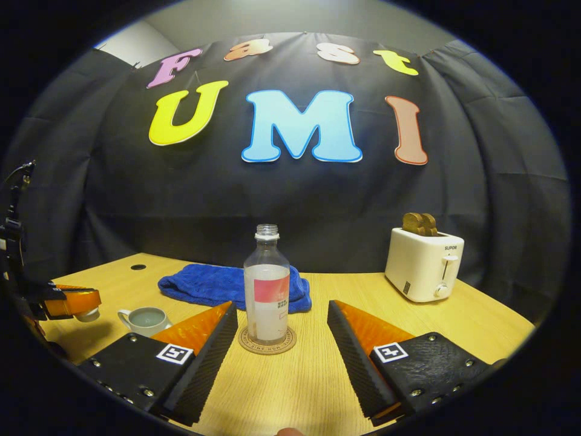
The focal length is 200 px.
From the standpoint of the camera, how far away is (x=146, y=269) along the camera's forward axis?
1.572ft

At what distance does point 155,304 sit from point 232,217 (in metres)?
0.361

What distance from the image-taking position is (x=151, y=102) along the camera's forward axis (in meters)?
0.510

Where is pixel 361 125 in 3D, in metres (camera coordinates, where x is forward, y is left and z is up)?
(0.534, -0.231, 0.341)

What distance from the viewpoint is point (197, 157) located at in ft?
1.843

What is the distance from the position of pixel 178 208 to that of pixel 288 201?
1.234 ft

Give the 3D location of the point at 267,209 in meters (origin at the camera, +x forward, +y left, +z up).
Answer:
(0.562, 0.068, 0.027)

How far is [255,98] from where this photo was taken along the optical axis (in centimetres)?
53.5

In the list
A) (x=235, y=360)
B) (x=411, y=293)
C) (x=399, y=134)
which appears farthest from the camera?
(x=399, y=134)

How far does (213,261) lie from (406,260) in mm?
570

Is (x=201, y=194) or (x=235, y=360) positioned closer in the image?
(x=235, y=360)

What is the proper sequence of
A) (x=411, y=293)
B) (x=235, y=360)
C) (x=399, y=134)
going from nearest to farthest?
(x=235, y=360)
(x=411, y=293)
(x=399, y=134)

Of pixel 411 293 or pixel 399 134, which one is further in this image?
pixel 399 134

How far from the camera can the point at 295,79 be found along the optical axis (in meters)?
0.534

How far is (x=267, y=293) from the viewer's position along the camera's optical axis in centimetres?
22.0

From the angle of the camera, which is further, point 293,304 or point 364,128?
point 364,128

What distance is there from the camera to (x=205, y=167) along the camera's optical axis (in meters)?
0.563

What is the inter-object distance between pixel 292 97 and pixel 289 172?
1.014ft

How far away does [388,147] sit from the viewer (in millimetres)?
535

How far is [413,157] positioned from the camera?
21.02 inches

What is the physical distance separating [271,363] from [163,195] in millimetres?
663

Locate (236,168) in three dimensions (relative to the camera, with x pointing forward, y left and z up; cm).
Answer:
(55.6, 16.1, 17.3)

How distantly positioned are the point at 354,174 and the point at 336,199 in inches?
4.01
